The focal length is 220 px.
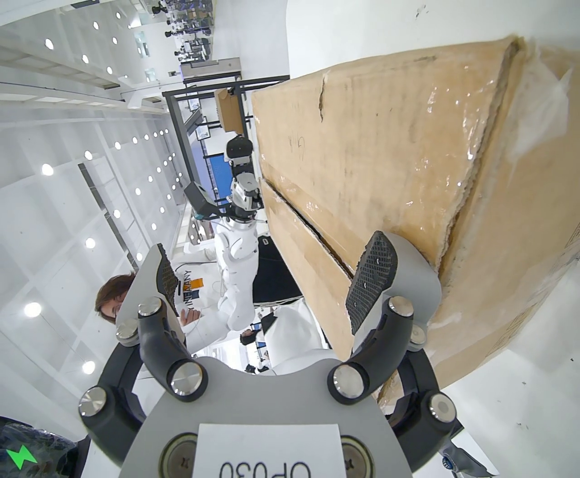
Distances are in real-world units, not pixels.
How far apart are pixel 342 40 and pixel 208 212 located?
0.34m

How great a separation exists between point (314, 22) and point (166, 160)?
21.310ft

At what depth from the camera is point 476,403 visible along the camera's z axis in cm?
23.2

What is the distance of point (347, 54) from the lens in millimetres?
292

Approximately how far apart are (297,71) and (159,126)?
6495mm

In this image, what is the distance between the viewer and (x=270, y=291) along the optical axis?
1051 mm

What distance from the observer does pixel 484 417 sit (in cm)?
22.4

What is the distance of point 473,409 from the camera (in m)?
0.24

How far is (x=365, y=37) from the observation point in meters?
0.25

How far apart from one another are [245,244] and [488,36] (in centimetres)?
49.2

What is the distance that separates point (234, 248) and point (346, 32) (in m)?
0.45

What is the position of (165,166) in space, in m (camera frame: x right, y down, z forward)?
(-3.038, -1.807, 5.802)

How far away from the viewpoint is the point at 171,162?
5938 mm

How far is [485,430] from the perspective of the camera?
0.22m

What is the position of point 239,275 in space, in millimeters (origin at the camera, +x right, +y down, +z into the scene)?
(-109, 119, 608)

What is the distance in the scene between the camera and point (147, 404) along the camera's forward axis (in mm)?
440

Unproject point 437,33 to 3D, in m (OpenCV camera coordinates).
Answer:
(0.145, -0.180, 0.171)

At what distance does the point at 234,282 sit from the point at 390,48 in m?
0.58
